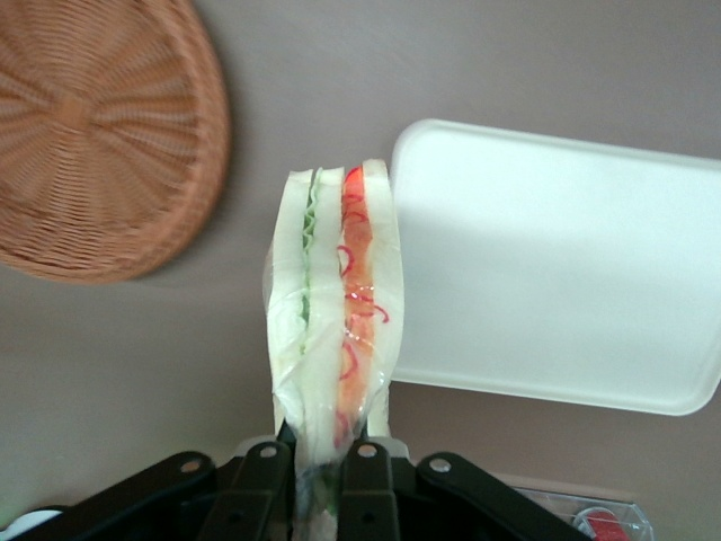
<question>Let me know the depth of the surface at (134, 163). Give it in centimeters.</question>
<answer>Approx. 40.0 cm</answer>
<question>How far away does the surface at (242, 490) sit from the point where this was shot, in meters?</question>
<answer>Approx. 0.095 m</answer>
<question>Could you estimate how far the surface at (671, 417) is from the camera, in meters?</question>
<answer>Approx. 0.489 m</answer>
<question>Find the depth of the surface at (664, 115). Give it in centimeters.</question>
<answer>Approx. 38.7 cm</answer>
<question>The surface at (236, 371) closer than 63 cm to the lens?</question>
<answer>Yes</answer>
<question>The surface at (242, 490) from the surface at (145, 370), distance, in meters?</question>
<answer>Approx. 0.455 m</answer>
